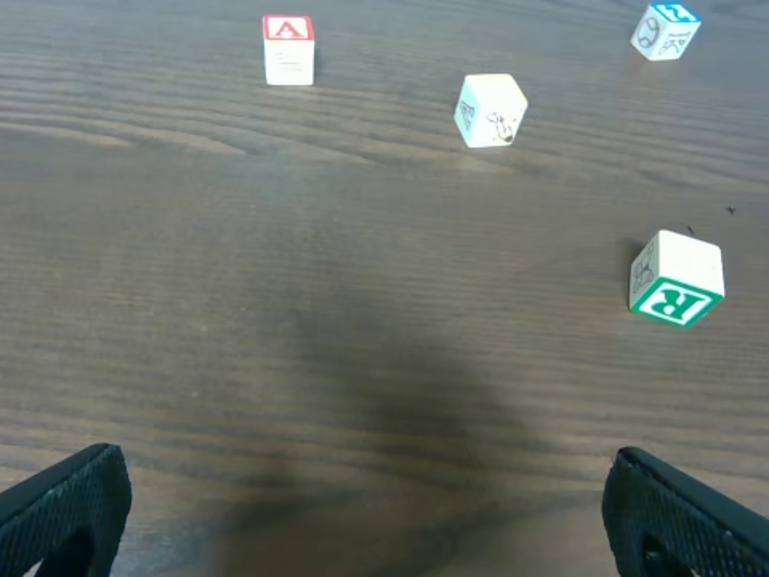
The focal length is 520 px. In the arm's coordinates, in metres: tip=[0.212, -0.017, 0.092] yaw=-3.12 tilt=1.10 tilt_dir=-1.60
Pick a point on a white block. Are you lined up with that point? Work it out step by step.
White block: pixel (289, 32)
Where the gripper would land, going straight down: (327, 565)
Gap right in the image ≈ -0.038 m
Gap up in the image ≈ 0.280 m
Image right, in the arm's axes = (cos(yaw), sin(yaw)) = (cos(-3.12), sin(-3.12)) = (-1.000, -0.022)
Image up, in the arm's axes = (-sin(yaw), cos(yaw)) = (0.022, -1.000)
Move = gap right × image right + gap up × image up = -0.038 × (-1.000, -0.022) + 0.280 × (0.022, -1.000) = (0.044, -0.279) m
New position = tip + move = (0.212, -0.017) + (0.044, -0.279) = (0.256, -0.296) m
Distance to move = √(0.044² + (-0.279)²) = 0.282 m
Lined up (within 0.02 m)? 0.282 ≥ 0.02, so no
